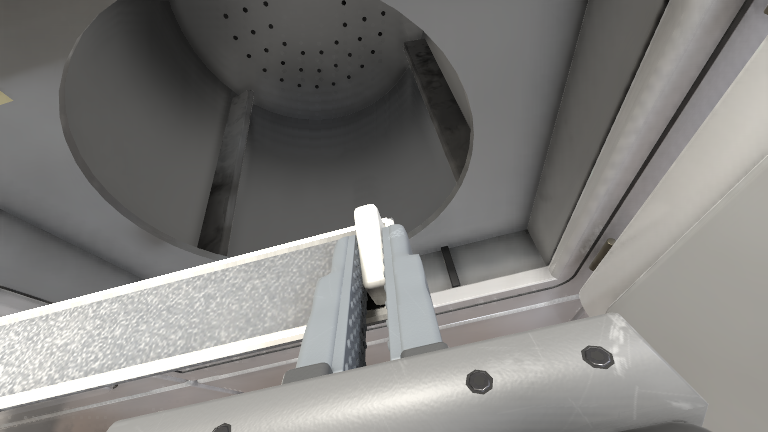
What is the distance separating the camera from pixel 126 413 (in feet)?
2.110

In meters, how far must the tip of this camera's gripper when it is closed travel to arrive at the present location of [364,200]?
0.521

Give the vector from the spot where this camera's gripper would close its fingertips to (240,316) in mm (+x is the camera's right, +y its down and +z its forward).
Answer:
(-69, 36, 9)

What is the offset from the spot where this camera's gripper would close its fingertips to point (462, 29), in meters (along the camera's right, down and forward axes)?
(0.062, -0.152, 0.078)

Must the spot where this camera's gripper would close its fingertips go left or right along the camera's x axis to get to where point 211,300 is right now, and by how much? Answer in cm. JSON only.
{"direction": "left", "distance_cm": 8.9}

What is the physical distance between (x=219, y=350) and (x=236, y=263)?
48mm

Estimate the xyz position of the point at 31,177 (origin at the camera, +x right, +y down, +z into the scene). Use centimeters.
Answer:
(-30.7, -3.4, 27.5)

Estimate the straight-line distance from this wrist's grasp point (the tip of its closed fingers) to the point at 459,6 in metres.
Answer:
0.183

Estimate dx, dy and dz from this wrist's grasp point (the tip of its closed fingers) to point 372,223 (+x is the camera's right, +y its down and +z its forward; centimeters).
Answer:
(-0.1, -1.2, -0.6)

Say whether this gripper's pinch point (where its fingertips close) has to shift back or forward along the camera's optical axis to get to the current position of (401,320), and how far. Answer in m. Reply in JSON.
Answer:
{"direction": "back", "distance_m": 0.062}

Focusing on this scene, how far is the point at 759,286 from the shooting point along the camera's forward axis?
0.584ft

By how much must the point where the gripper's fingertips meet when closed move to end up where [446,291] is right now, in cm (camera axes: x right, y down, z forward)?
(9.2, 9.0, 28.8)

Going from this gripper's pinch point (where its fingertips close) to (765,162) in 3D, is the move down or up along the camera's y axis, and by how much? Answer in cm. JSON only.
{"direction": "up", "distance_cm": 4.1}

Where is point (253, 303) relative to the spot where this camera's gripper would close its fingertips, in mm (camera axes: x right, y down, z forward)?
(-64, 30, 12)

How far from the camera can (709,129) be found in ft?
0.611

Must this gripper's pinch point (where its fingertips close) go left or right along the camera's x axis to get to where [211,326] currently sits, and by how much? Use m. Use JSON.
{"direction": "left", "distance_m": 0.084}

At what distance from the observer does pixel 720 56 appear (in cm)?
17.9

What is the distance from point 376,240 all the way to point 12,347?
22.5 centimetres

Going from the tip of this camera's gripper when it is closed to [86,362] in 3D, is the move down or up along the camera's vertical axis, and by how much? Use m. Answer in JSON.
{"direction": "down", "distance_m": 0.062}

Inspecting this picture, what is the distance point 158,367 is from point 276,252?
0.250 ft
